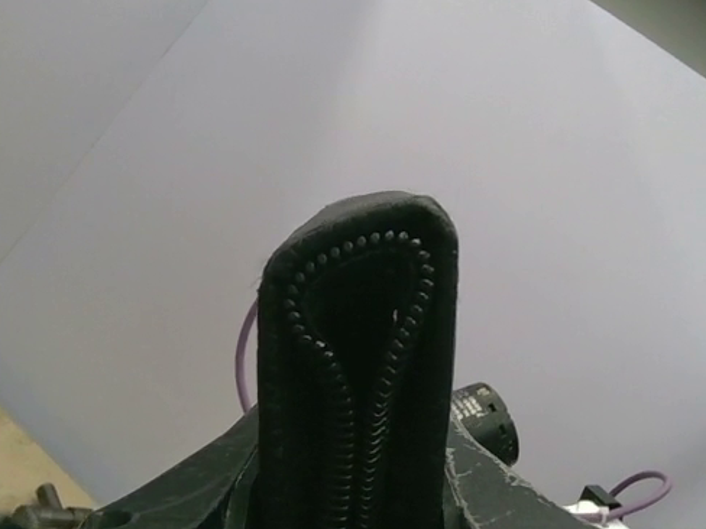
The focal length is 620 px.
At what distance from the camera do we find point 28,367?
899 mm

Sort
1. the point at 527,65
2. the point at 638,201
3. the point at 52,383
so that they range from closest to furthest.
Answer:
the point at 638,201, the point at 527,65, the point at 52,383

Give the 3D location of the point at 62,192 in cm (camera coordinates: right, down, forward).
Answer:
(-41.8, -10.2, 93.0)

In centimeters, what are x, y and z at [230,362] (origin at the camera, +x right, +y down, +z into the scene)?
(-16.3, 13.2, 84.2)

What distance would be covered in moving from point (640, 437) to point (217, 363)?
55.1cm

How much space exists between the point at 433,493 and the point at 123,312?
865 mm

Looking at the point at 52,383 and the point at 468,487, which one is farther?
the point at 52,383

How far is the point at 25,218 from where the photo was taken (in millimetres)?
907

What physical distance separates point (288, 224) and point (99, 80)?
0.313 metres

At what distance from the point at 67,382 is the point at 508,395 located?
60.6 cm

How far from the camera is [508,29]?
2.726ft

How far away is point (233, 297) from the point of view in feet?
2.803

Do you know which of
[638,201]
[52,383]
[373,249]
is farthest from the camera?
[52,383]

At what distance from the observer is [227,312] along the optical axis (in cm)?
85.2

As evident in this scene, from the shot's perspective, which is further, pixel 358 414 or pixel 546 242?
pixel 546 242

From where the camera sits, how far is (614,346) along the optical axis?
0.747 meters

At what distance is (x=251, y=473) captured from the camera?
90 millimetres

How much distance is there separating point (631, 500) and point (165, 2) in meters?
0.875

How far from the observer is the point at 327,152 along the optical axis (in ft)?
2.812

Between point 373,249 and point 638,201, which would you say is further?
point 638,201

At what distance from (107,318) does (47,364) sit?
111 millimetres

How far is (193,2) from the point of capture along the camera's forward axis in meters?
0.901

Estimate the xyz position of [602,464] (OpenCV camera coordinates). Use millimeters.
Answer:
(306, 246, 730)
